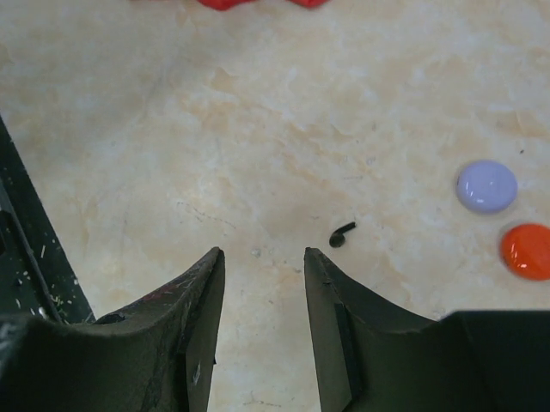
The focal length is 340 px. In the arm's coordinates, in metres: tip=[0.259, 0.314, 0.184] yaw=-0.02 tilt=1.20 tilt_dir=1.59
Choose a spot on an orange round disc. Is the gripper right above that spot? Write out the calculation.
Orange round disc: pixel (526, 245)
Where the gripper would land: (286, 289)
Gap right in the image ≈ 0.204 m
Gap up in the image ≈ 0.032 m
Image right, in the arm's axes = (cos(yaw), sin(yaw)) = (cos(-0.02), sin(-0.02)) = (1.000, -0.020)
Image up, in the arm's axes = (-sin(yaw), cos(yaw)) = (0.020, 1.000)
Move = gap right × image right + gap up × image up = 0.204 × (1.000, -0.020) + 0.032 × (0.020, 1.000) = (0.205, 0.028) m
New position = tip + move = (0.259, 0.314) + (0.205, 0.028) = (0.464, 0.342) m
Distance to move = √(0.205² + 0.028²) = 0.207 m
Lined up (within 0.02 m)? 0.207 ≥ 0.02, so no
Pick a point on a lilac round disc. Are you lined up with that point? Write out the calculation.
Lilac round disc: pixel (485, 184)
Where the gripper would land: (286, 289)
Gap right in the image ≈ 0.180 m
Gap up in the image ≈ 0.087 m
Image right, in the arm's axes = (cos(yaw), sin(yaw)) = (cos(-0.02), sin(-0.02)) = (1.000, -0.020)
Image up, in the arm's axes = (-sin(yaw), cos(yaw)) = (0.020, 1.000)
Move = gap right × image right + gap up × image up = 0.180 × (1.000, -0.020) + 0.087 × (0.020, 1.000) = (0.182, 0.083) m
New position = tip + move = (0.259, 0.314) + (0.182, 0.083) = (0.441, 0.397) m
Distance to move = √(0.182² + 0.083²) = 0.200 m
Lined up (within 0.02 m)? 0.200 ≥ 0.02, so no
